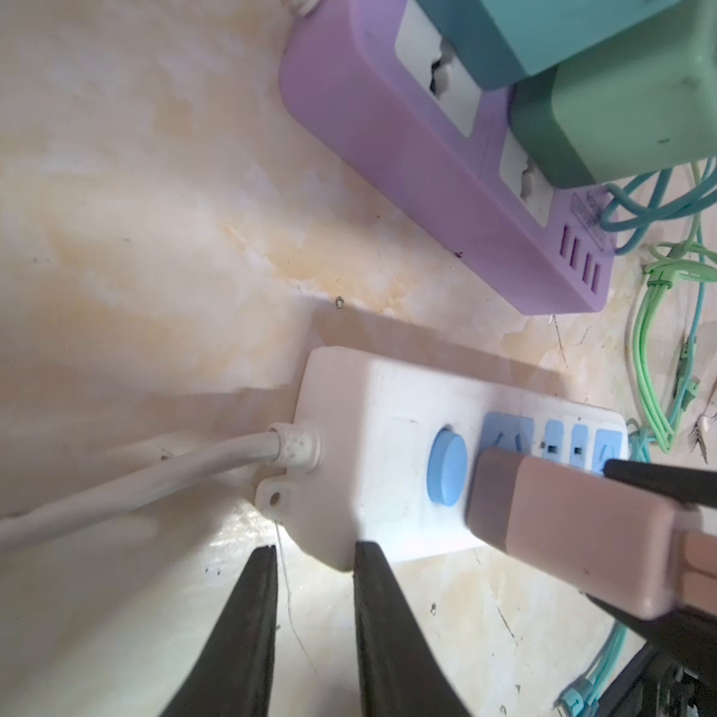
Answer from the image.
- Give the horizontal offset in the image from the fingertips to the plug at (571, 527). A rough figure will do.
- Around 7 cm right.
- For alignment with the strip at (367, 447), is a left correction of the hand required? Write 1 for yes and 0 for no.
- 0
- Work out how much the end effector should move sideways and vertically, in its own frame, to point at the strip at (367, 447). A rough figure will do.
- You'd move 1 cm right and 2 cm up.
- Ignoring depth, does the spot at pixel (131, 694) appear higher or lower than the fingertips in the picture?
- In the picture, the spot at pixel (131, 694) appears lower than the fingertips.
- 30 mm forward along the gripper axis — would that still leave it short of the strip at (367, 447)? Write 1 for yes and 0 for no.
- 0
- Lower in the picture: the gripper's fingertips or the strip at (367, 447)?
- In the picture, the gripper's fingertips appear lower than the strip at (367, 447).
